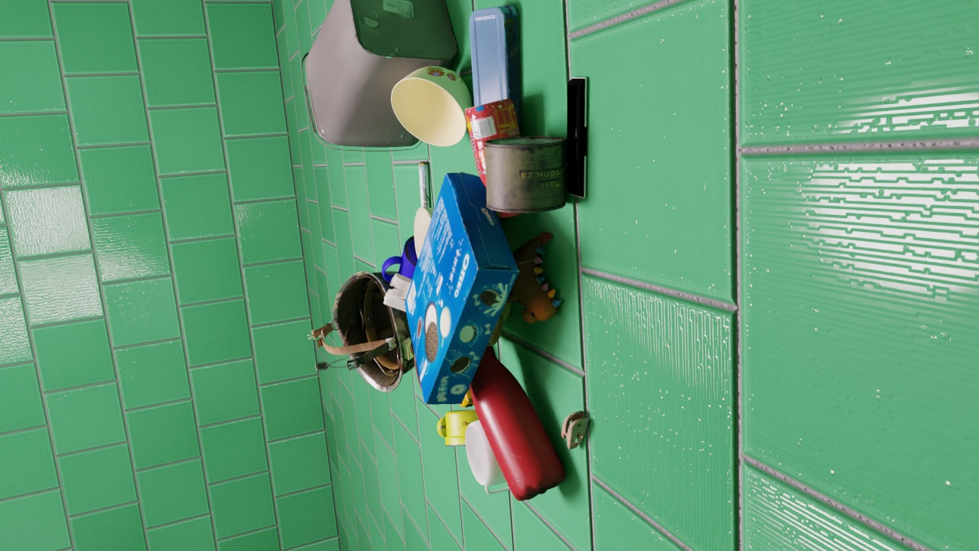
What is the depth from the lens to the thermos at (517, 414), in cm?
93.4
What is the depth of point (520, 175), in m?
0.743
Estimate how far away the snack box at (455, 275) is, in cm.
90.7
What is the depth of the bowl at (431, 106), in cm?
100.9
